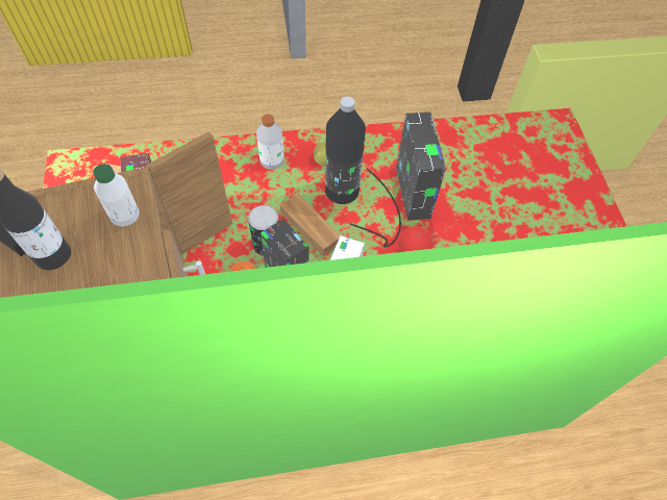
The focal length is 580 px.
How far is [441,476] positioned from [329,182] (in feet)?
3.505

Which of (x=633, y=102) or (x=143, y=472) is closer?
(x=143, y=472)

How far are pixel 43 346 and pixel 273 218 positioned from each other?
581 millimetres

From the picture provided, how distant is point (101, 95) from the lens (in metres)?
2.691

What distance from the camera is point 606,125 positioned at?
2273mm

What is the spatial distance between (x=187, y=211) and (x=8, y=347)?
1.734 ft

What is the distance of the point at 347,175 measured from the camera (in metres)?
1.373

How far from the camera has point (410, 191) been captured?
54.87 inches

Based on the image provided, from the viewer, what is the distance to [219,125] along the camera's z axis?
2619 mm

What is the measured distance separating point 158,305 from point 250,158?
82.8 cm

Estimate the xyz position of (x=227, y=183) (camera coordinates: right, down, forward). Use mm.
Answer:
(-268, -168, 1495)

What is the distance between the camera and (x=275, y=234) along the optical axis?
1230 mm

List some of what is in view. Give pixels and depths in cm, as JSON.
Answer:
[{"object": "box", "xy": [420, 166], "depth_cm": 128.5}, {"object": "block", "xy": [310, 224], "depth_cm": 139.9}, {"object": "bottle", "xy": [344, 153], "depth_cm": 130.4}]

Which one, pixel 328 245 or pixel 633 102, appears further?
pixel 633 102

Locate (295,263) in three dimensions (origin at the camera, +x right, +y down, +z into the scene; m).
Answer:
(-0.080, 0.027, 1.232)

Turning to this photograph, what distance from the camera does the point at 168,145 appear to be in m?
1.554

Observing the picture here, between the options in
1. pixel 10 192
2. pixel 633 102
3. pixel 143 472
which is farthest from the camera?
pixel 633 102

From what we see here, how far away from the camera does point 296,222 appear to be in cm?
140.3
